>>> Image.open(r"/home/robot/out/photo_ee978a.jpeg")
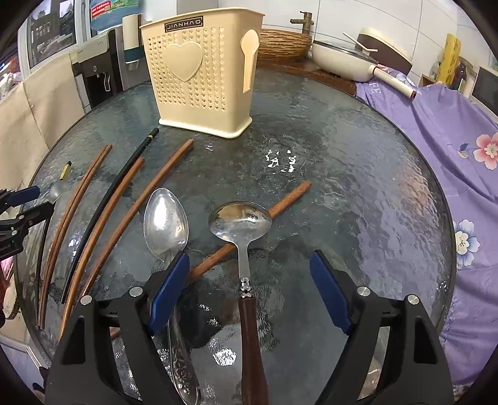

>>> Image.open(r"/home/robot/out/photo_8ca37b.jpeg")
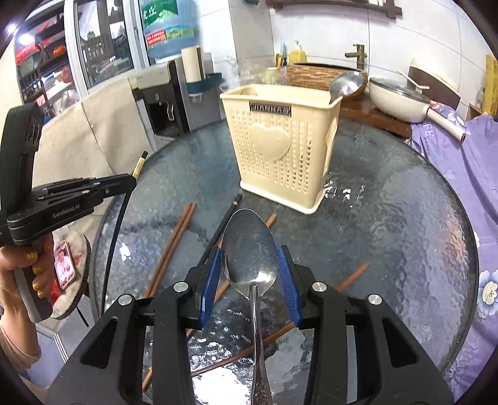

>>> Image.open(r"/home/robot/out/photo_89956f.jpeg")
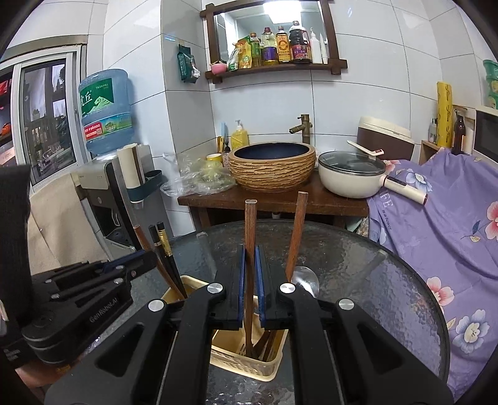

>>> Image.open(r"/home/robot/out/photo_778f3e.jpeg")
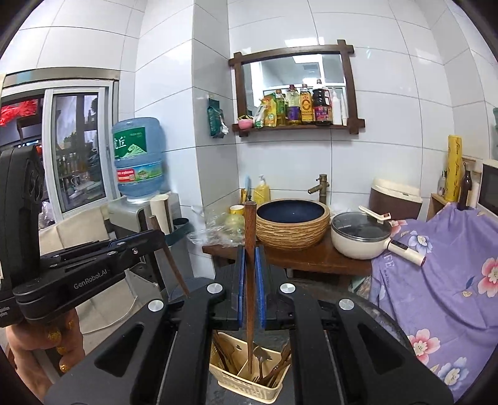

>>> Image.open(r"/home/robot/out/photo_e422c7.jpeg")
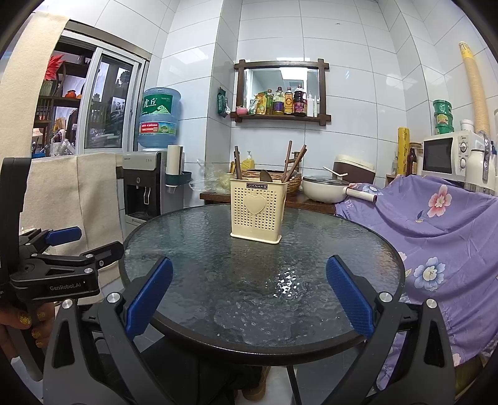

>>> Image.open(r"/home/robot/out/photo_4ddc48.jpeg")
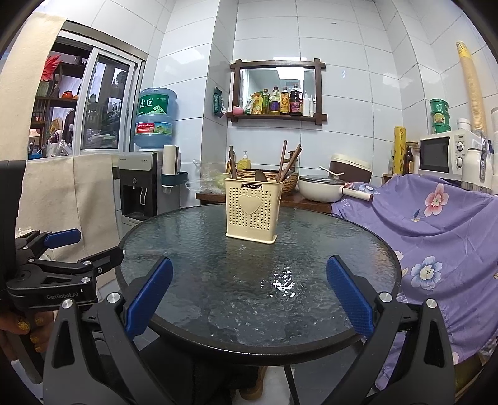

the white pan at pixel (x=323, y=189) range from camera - 961mm.
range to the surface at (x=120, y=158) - 994mm.
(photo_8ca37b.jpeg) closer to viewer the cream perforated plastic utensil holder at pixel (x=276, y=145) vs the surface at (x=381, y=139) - The cream perforated plastic utensil holder at pixel (x=276, y=145).
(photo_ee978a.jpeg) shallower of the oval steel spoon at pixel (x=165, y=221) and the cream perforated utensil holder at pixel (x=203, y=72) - The oval steel spoon.
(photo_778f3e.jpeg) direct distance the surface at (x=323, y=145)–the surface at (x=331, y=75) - 433mm.
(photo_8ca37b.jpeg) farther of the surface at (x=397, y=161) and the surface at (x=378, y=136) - The surface at (x=378, y=136).
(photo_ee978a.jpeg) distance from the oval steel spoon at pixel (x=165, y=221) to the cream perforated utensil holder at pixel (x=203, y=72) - 160mm.
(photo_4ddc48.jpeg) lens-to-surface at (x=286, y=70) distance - 1282mm.
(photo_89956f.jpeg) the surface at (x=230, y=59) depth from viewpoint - 810mm.
